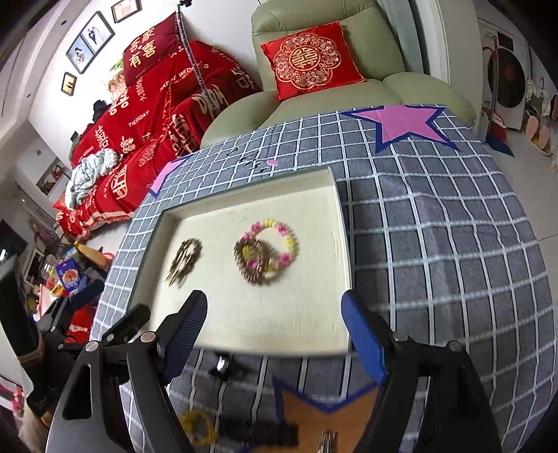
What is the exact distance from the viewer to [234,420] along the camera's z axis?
0.502 ft

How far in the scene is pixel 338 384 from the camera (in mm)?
149

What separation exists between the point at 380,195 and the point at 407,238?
2.72 inches

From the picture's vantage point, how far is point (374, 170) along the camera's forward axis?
0.858 feet

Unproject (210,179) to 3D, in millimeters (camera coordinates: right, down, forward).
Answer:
(-125, -115, 400)

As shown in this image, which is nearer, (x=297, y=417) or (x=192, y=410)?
(x=297, y=417)

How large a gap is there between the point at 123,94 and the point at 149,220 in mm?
1794

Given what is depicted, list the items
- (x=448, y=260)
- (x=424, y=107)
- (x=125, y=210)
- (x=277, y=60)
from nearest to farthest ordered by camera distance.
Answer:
1. (x=448, y=260)
2. (x=424, y=107)
3. (x=277, y=60)
4. (x=125, y=210)

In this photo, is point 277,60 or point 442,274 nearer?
point 442,274

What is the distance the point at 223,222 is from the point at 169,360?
256 millimetres

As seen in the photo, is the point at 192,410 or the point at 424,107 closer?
the point at 192,410

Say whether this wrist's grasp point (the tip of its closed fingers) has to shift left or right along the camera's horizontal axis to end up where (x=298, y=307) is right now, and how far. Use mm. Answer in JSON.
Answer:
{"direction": "right", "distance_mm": 23}

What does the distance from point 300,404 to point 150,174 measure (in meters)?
1.314

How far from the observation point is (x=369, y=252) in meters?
0.207

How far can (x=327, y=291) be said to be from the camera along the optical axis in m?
0.200

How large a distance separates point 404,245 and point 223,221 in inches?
9.56

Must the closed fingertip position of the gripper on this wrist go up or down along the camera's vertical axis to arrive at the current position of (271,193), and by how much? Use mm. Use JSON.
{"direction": "up", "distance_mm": 98}

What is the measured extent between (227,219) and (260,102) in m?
0.735

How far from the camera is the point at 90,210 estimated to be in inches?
56.78

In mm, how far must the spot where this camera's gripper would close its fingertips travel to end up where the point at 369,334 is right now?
66

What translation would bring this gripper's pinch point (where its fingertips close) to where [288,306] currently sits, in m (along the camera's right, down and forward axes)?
(0.014, 0.032, 0.077)

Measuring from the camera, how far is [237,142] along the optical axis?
45.8 centimetres

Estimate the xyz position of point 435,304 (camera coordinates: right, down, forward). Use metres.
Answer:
(0.150, 0.061, 0.150)

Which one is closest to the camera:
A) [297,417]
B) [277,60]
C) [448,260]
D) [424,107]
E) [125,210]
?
[297,417]

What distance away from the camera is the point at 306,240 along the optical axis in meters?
0.241

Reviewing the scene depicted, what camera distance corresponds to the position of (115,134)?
4.733ft

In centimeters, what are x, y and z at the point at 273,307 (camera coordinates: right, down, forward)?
(0.0, 7.1, 21.1)
